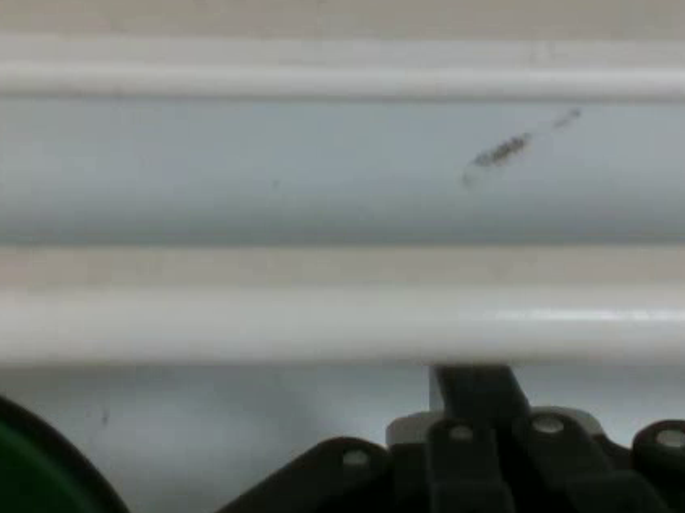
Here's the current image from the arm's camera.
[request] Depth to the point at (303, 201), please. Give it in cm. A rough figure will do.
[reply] 28 centimeters
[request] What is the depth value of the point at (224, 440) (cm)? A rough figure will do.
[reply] 26 centimeters
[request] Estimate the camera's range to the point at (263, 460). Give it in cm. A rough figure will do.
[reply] 26 centimeters
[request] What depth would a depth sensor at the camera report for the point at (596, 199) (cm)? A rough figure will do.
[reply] 29 centimeters
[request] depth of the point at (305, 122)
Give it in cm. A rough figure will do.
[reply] 28 centimeters
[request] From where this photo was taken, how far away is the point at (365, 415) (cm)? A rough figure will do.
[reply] 27 centimeters
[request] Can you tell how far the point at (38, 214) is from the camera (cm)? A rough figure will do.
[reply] 27 centimeters
